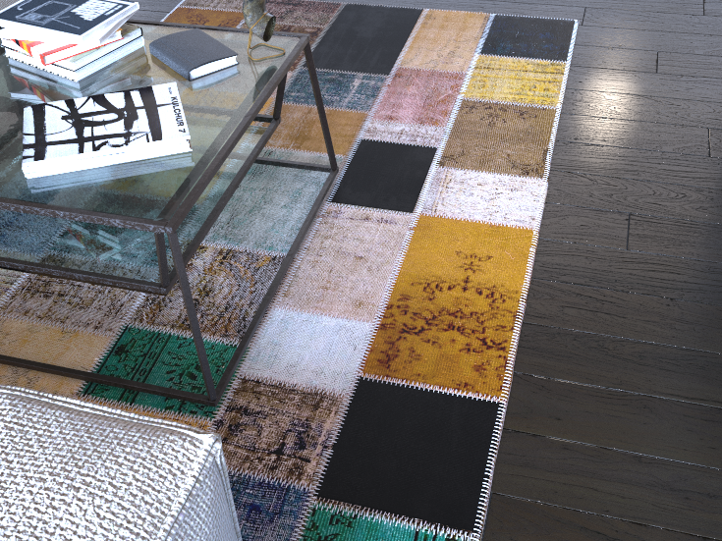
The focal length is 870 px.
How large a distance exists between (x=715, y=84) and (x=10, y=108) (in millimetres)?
1962

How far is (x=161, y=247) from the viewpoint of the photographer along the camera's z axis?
1.53 metres

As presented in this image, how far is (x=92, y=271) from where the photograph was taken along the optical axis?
170 cm

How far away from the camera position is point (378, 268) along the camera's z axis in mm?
1983

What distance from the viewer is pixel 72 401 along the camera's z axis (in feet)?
2.73

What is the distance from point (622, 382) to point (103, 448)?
47.2 inches

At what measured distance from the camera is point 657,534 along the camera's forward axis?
1.44m

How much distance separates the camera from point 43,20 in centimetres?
188

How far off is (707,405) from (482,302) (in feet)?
1.60

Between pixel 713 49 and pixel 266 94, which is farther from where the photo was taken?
pixel 713 49

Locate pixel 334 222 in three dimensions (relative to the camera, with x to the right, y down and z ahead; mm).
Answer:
(-65, -116, 2125)

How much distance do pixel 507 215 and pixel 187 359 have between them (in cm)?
86

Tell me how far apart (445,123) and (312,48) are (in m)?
0.64

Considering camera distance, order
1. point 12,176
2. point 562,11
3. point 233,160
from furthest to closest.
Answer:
point 562,11
point 233,160
point 12,176

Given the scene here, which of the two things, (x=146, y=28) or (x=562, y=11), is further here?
(x=562, y=11)

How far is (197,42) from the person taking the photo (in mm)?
1936

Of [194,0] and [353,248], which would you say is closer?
[353,248]

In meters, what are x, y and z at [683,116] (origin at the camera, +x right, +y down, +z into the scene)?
(0.89, -0.43, 2.49)

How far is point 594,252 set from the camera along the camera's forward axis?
6.65ft

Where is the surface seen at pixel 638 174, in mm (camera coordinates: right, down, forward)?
(708, -244, 2273)

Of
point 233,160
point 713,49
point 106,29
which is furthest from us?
point 713,49

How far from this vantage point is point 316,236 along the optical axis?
208 centimetres

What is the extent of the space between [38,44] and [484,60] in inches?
55.9
